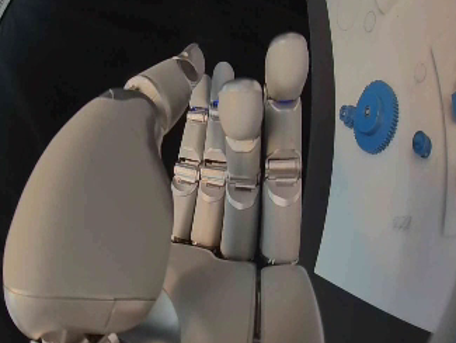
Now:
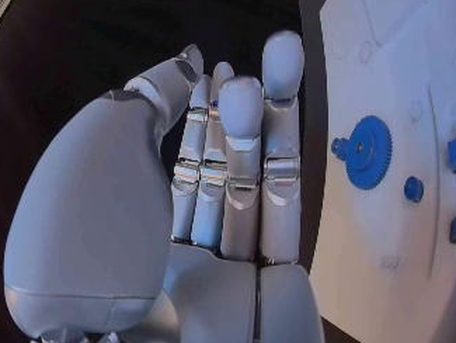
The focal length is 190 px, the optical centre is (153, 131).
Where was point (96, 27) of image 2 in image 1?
[100, 14]
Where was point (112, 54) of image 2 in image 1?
[118, 39]
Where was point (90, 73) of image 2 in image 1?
[96, 60]
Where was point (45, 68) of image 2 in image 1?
[51, 57]
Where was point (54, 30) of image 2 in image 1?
[58, 19]
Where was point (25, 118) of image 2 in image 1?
[32, 108]
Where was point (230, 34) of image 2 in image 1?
[235, 16]
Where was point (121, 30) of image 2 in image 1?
[126, 16]
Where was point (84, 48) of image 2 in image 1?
[90, 35]
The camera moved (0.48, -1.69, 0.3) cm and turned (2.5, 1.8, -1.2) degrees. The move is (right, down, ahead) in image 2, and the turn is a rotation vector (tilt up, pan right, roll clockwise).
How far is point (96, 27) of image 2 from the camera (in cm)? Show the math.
Match in image 1: (100, 14)
Lens distortion: too large to triangulate
Estimated depth ≈ 76.3 cm
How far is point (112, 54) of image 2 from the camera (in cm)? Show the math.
Match in image 1: (118, 39)
Lens distortion: too large to triangulate
Estimated depth ≈ 70.0 cm
